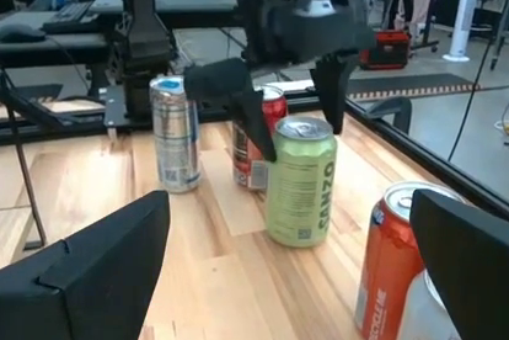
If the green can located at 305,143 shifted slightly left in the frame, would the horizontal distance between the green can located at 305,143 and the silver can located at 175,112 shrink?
yes
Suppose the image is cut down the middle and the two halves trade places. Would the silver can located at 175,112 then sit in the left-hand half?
no
